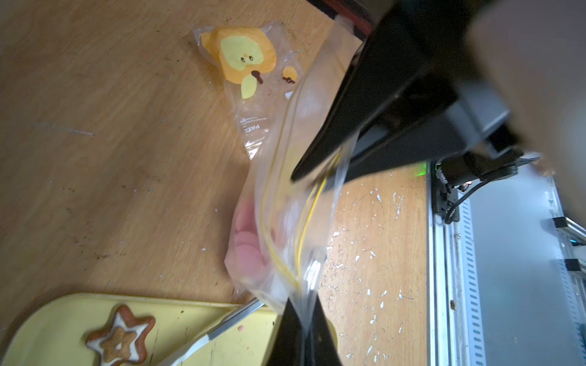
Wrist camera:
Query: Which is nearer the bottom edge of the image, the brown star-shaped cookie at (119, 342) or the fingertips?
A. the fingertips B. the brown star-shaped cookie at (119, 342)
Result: B.
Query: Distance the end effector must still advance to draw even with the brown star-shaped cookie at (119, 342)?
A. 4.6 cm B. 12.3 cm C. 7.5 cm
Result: A.
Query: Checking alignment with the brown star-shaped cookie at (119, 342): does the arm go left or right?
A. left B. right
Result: A.
